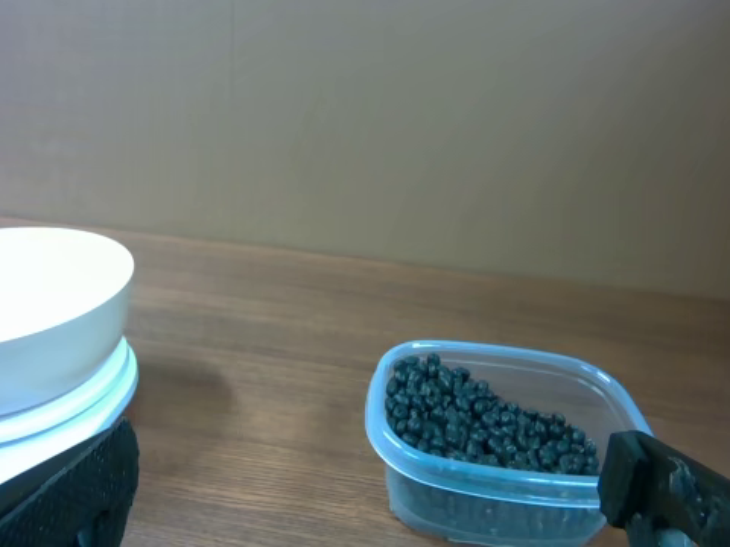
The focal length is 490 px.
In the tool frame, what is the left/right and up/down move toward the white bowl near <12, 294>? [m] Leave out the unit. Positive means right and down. (-0.28, 0.10)
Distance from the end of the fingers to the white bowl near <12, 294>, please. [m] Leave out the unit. 0.39
